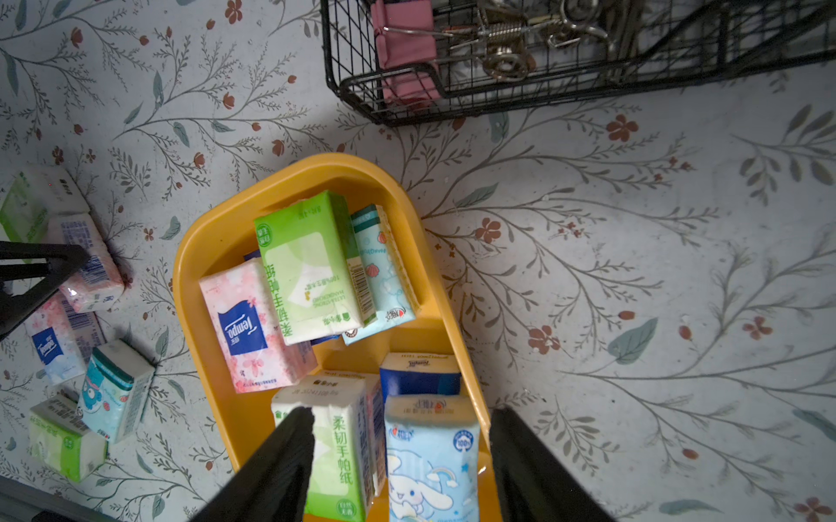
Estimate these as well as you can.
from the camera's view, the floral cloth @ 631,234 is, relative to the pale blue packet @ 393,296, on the right.
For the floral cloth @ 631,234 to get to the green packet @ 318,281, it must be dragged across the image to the left.
